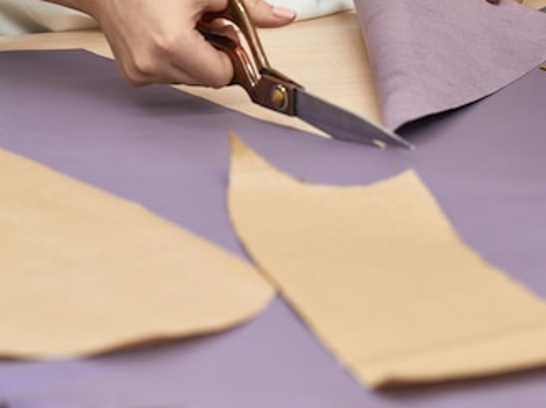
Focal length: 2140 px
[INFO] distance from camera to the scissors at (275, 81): 1.62 meters
